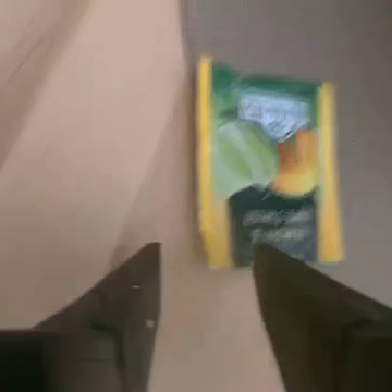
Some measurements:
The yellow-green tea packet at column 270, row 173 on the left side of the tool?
No.
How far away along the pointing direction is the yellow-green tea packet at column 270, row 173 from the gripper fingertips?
3 centimetres.
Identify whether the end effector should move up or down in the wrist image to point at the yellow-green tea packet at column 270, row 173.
Up.
